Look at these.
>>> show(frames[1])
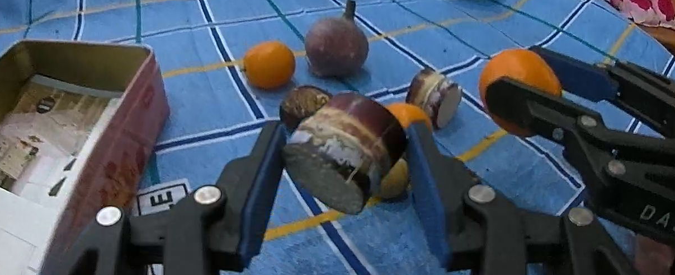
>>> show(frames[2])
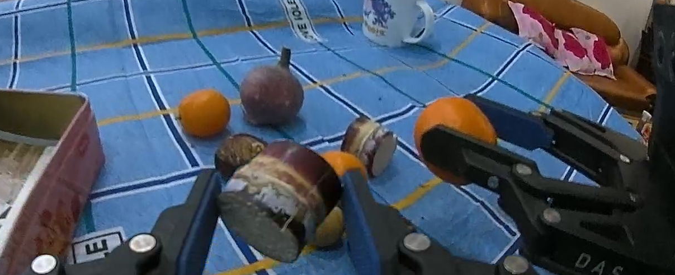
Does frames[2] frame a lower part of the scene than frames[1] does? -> No
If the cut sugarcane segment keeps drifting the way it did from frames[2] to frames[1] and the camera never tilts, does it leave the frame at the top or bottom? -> Top
